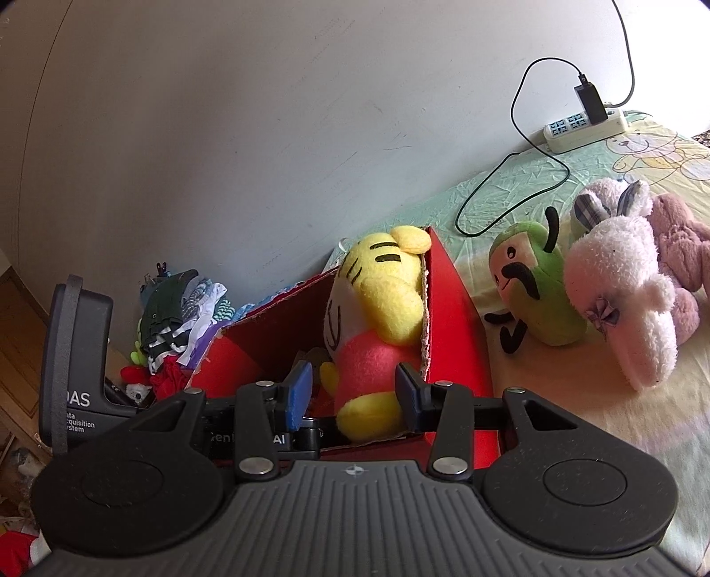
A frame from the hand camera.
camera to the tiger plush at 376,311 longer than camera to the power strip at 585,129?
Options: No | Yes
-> No
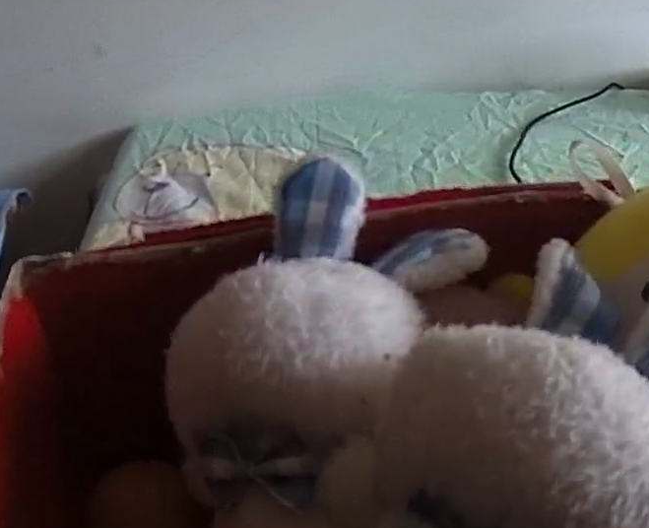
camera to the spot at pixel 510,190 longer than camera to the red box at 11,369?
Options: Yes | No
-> Yes
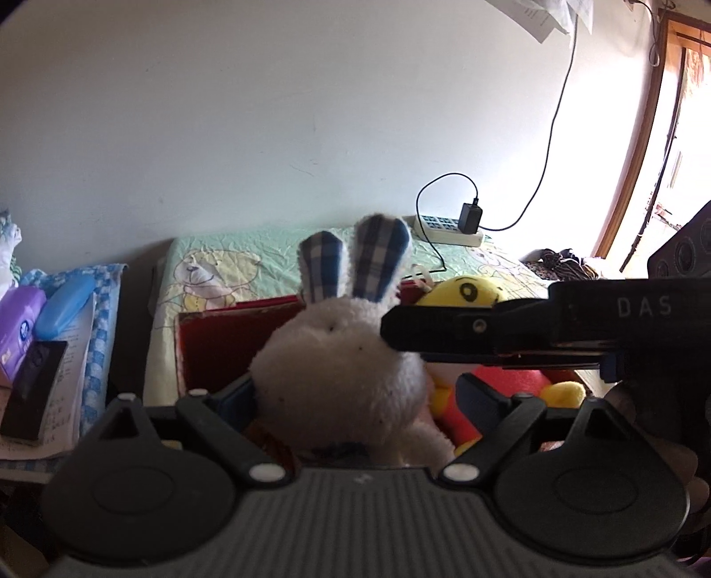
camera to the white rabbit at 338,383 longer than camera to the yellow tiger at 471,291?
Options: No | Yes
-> No
